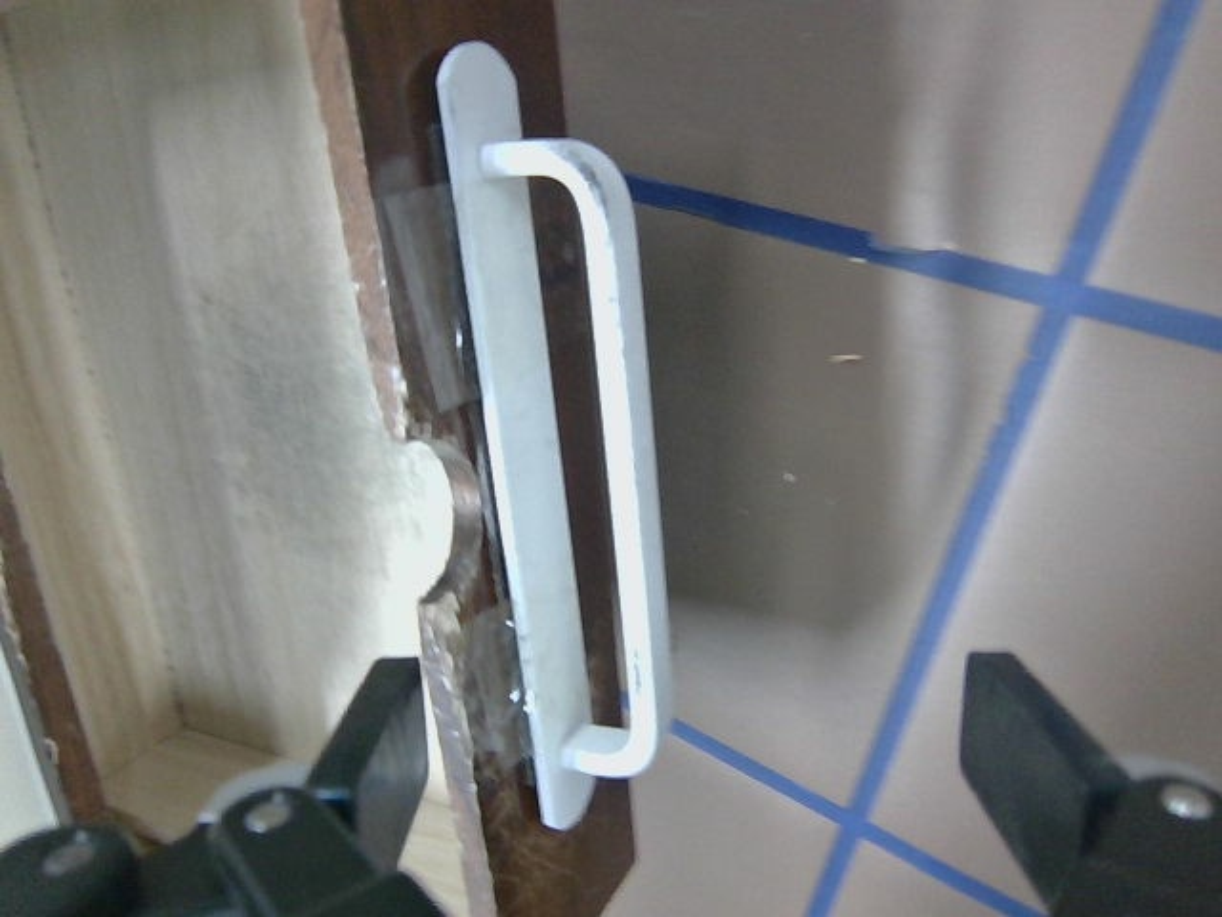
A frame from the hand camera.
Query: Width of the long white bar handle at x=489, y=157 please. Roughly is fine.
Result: Approximately 4 centimeters.
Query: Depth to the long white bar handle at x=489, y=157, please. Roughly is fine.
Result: About 20 centimeters.
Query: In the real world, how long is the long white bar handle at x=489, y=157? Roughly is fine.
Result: around 16 centimeters
